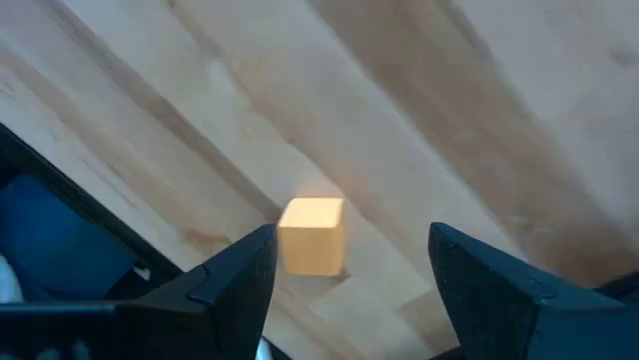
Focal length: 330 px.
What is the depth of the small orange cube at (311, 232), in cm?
17.3
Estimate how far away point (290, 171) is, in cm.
17.5
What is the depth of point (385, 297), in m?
0.201
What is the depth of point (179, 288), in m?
0.064
